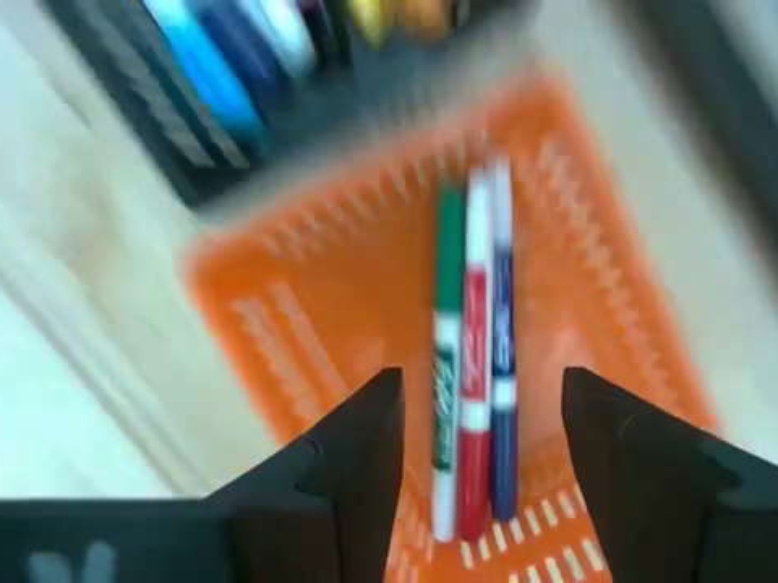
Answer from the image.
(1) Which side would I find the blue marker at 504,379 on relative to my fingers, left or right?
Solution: Right.
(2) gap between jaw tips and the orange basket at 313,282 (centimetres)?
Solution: About 10.4 cm.
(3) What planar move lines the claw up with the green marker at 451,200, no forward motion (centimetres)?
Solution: 0.4 cm to the left / 2.1 cm up.
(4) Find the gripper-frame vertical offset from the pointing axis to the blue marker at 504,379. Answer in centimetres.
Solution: 4.0 cm down.
